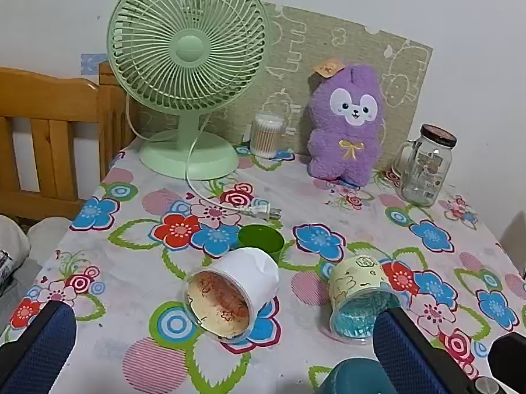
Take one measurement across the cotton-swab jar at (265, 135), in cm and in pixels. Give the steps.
Actual size ~ 8.6 cm
Edges: (260, 157), (271, 113)
Apparent size = sqrt((271 - 260)**2 + (157 - 113)**2) = 45 px
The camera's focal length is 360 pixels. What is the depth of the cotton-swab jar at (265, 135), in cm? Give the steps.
Distance = focal length * actual size / apparent size = 360 * 8.6 / 45 = 68.8 cm
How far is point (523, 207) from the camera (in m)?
0.747
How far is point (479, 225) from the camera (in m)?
0.572
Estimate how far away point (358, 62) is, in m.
0.616
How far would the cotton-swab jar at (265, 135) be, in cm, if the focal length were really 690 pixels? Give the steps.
Distance = focal length * actual size / apparent size = 690 * 8.6 / 45 = 131.9 cm
